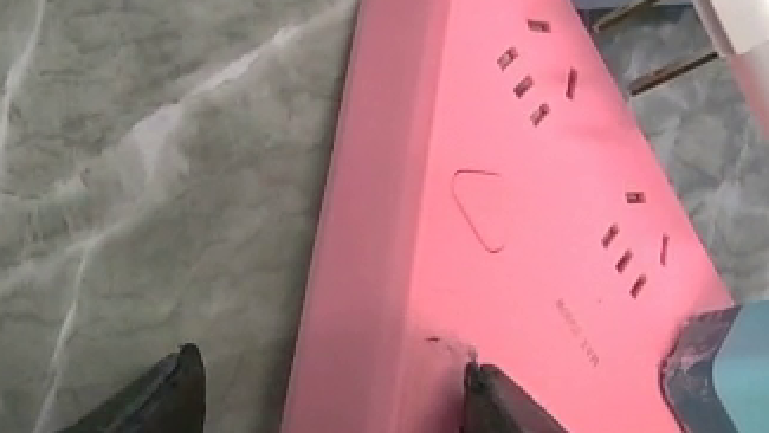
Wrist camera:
Input: Would a gripper nudging the pink power strip straight to the image's vertical midline push it left or right?
Output: left
Input: One statement says the pink power strip is right of the image centre; another says it is left. Which should be accepted, the first or the second?
Output: the first
